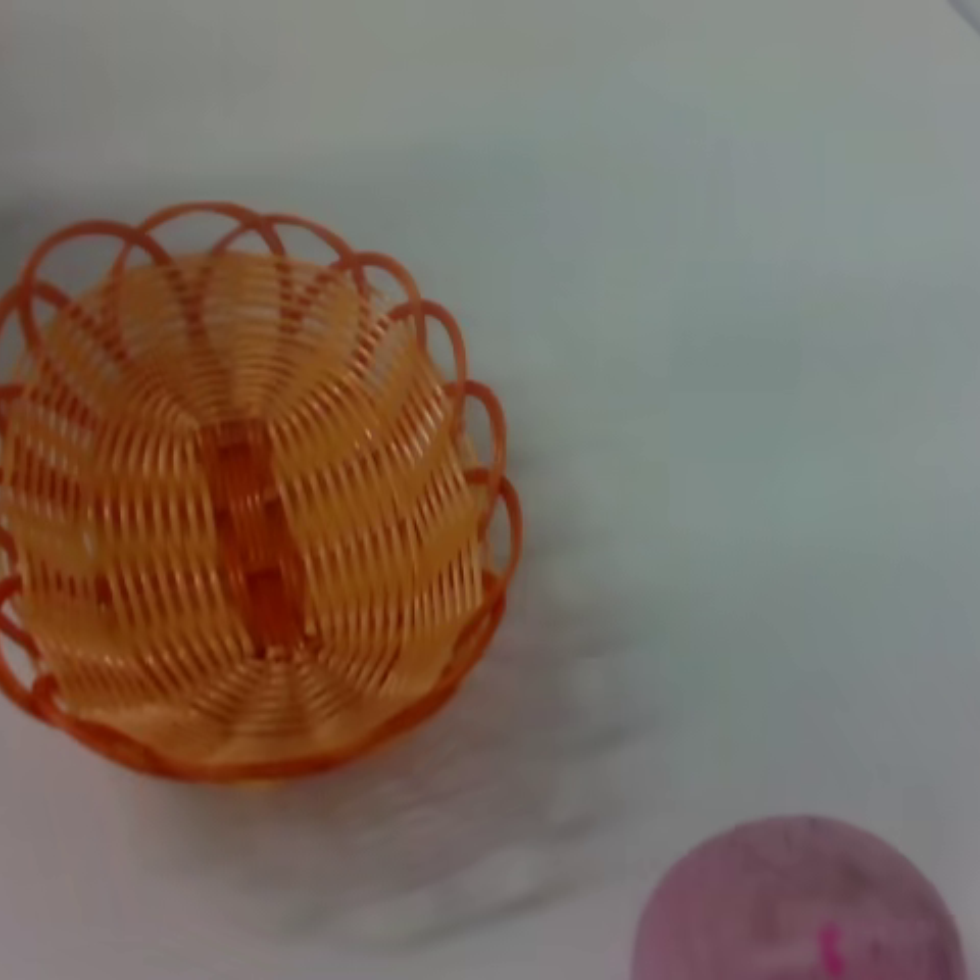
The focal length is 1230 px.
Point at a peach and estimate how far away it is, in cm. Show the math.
Position in the image: (799, 907)
Edge pixels: (650, 897), (940, 897)
Size in the image = 940 − 650 = 290 px
Real size ≈ 5.8 cm
Distance = focal length × real size / size in the image = 1230 × 5.8 / 290 = 24.6 cm
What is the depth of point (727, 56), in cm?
48.8
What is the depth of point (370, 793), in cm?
28.9
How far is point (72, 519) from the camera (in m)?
0.310
